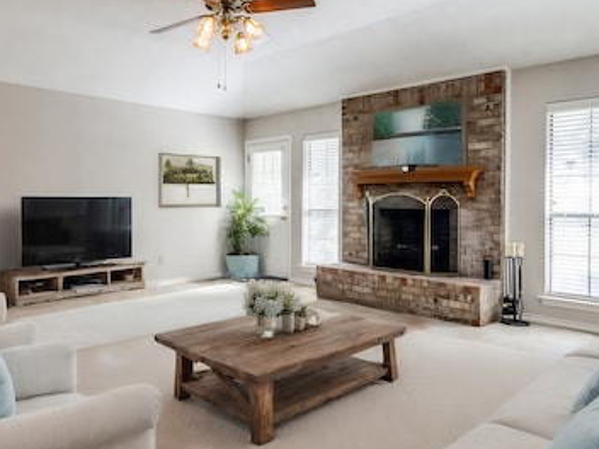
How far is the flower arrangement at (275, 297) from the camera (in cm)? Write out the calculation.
Endpoints: (244, 299), (299, 299)
True size ~ 35.5 cm
Size in the image = 299 - 244 = 55 px
Focal length ~ 500 px
Distance from the camera = focal length * true size / size in the image = 500 * 35.5 / 55 = 322.7 cm
